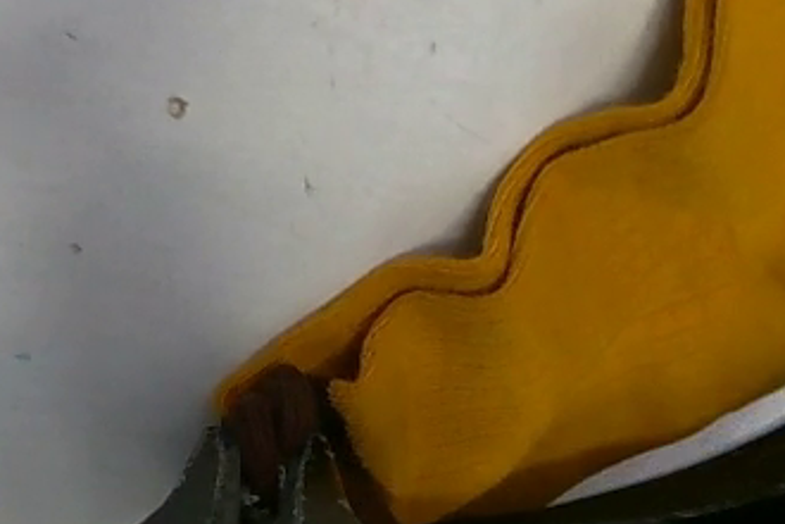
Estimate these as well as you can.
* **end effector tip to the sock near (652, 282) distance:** 8.3 centimetres
